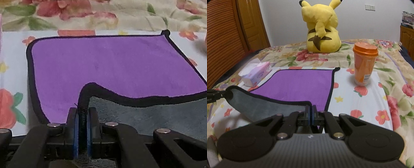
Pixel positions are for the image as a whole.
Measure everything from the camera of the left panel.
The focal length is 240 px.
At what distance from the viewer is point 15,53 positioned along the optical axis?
15.06 inches

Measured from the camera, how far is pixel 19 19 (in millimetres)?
515

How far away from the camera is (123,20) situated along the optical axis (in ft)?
1.917

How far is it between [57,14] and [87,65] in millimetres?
243

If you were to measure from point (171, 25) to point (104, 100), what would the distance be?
47.7cm

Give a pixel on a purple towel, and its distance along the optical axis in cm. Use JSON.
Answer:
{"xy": [114, 66], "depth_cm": 39.0}

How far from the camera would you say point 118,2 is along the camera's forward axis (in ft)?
2.156

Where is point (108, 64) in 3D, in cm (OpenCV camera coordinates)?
(0.8, -3.2, 39.2)

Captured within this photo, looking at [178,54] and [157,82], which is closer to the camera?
[157,82]

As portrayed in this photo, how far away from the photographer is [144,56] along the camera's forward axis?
42.5 cm

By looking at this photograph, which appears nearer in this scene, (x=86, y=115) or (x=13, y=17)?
(x=86, y=115)

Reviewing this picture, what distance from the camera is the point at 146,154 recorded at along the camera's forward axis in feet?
0.261

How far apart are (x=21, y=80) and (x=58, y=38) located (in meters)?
0.131

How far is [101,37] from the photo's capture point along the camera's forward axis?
0.456 m

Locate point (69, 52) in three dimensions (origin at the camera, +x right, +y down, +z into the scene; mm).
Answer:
(-58, -53, 400)

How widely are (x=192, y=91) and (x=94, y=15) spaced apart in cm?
32.4

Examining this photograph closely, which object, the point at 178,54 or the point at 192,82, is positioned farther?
the point at 178,54

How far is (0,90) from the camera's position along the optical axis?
1.021ft
